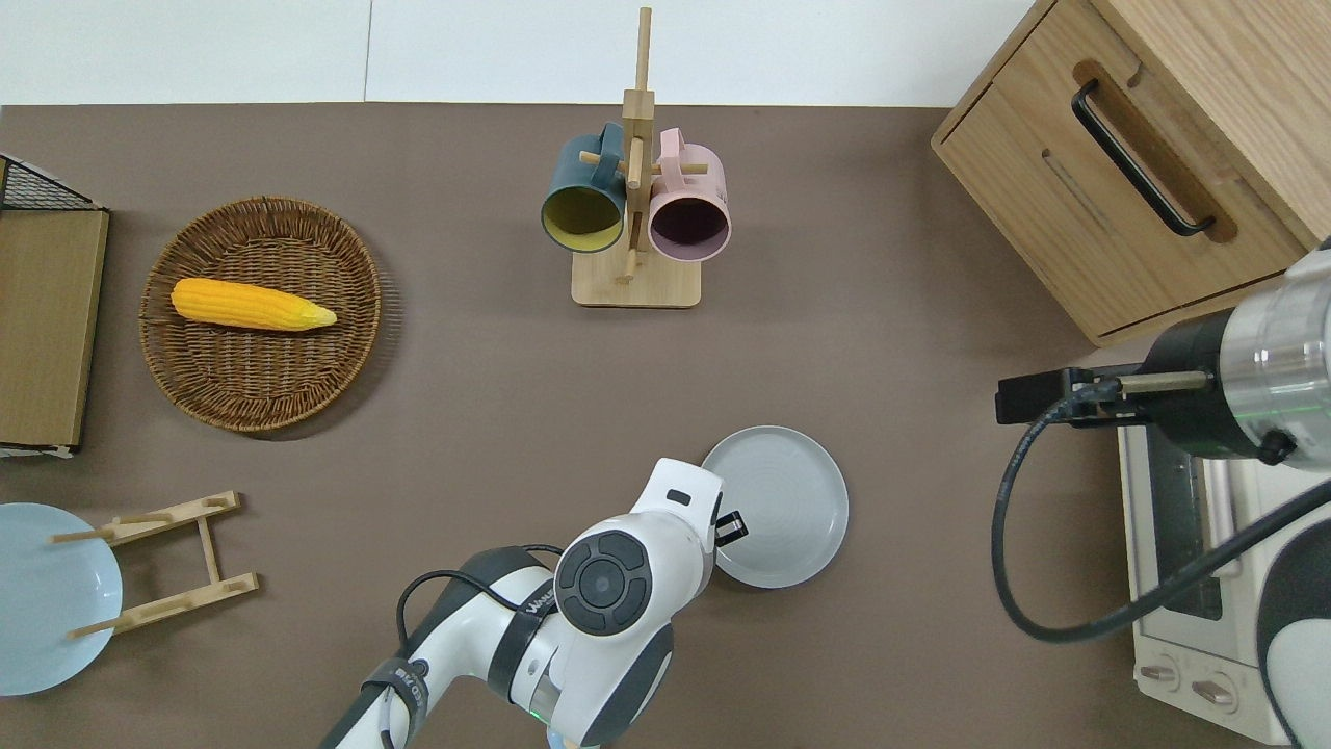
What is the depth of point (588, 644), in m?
0.492
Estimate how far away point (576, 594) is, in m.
0.493
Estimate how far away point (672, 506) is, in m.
0.632
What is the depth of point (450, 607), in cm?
54.3
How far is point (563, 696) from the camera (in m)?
0.516
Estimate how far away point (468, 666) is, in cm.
54.8
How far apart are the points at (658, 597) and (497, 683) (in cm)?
15.2
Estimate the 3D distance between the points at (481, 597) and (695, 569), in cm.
17.0
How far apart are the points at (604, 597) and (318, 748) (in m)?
0.193
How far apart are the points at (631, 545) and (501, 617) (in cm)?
12.5
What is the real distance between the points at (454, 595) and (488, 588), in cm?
2.5
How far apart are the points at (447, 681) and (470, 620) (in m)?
0.046
